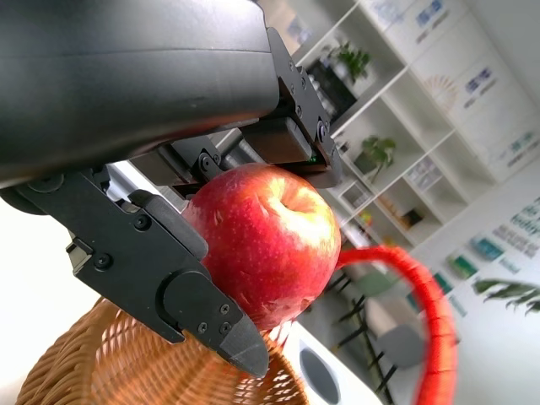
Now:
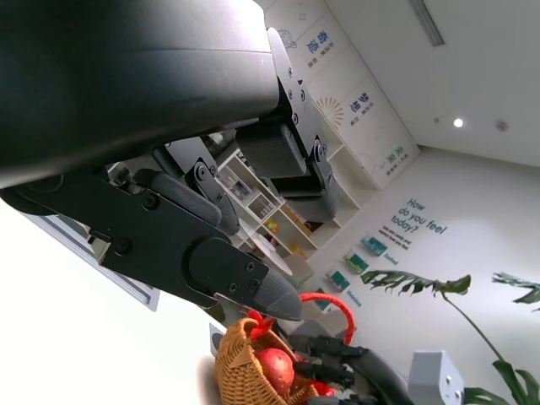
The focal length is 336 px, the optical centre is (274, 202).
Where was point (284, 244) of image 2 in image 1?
[377, 238]
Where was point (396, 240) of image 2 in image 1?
[516, 244]
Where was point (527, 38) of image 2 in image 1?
out of view
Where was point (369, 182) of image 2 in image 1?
[484, 174]
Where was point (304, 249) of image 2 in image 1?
[399, 245]
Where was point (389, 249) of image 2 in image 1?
[506, 254]
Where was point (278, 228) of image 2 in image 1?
[372, 220]
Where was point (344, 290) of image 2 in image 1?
[446, 295]
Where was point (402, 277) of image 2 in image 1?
[531, 291]
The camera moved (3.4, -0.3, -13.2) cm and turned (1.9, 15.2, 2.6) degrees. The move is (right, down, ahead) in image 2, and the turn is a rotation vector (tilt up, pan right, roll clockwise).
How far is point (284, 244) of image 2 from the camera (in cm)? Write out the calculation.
In image 1: (377, 238)
Lens distortion: small
With the camera's turn undone = (377, 238) rotated by (-1.9, -15.2, -2.6) degrees = (287, 245)
Disparity in x = 287 - 284 = 3 px, too small to triangulate
Depth by eye: about 409.8 cm
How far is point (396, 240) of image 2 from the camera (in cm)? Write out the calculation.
In image 1: (516, 244)
Lens distortion: small
With the camera's turn undone = (516, 244) rotated by (-1.9, -15.2, -2.6) degrees = (402, 241)
Disparity in x = 402 - 396 = 6 px, too small to triangulate
Depth by eye: about 340.7 cm
